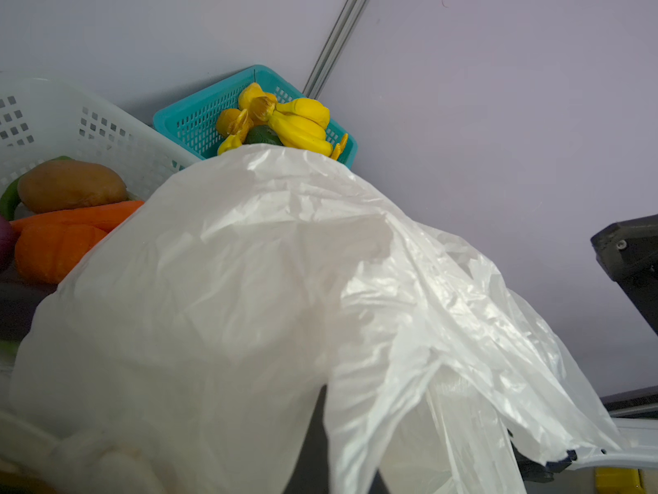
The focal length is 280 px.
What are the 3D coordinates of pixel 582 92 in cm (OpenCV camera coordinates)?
(44.1, -25.0, 46.0)

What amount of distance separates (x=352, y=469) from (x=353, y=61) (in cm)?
76.4

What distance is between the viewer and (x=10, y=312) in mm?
237

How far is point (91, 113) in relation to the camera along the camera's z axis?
333mm

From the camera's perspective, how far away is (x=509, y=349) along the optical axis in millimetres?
106

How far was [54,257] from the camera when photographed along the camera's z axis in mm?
262

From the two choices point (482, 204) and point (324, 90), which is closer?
point (482, 204)

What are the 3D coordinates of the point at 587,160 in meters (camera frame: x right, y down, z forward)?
(0.474, -0.148, 0.489)

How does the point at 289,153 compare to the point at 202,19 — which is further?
the point at 202,19

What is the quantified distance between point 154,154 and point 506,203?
0.65 meters

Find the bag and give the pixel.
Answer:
[250,278]

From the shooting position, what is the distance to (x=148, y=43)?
0.41 m

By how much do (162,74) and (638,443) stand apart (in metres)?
0.84

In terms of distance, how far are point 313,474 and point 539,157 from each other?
2.166 feet

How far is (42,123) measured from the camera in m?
0.33

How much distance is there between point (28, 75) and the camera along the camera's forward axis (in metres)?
0.30

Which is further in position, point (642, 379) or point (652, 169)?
point (642, 379)

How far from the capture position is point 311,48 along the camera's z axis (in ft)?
2.11
